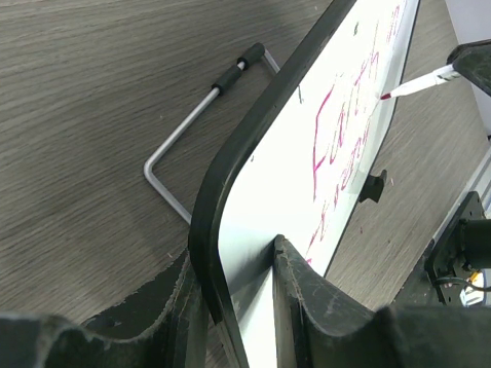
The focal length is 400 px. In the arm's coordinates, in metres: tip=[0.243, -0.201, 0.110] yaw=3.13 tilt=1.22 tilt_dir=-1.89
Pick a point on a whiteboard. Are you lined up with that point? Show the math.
Whiteboard: at (287, 175)
Going straight down, the gripper lands at: (126, 261)
Gap right in the image ≈ -0.001 m
Gap up in the image ≈ 0.022 m
Image right, in the arm's axes = (cos(yaw), sin(yaw)) = (cos(3.13), sin(3.13)) = (-1.000, 0.012)
Image up, in the arm's axes = (-sin(yaw), cos(yaw)) = (-0.012, -1.000)
Move = gap right × image right + gap up × image up = -0.001 × (-1.000, 0.012) + 0.022 × (-0.012, -1.000) = (0.001, -0.022) m
New position = tip + move = (0.243, -0.201) + (0.001, -0.022) = (0.244, -0.223) m
Length of the move = √(0.001² + (-0.022)²) = 0.022 m
Lined up (within 0.02 m)? 0.022 ≥ 0.02, so no
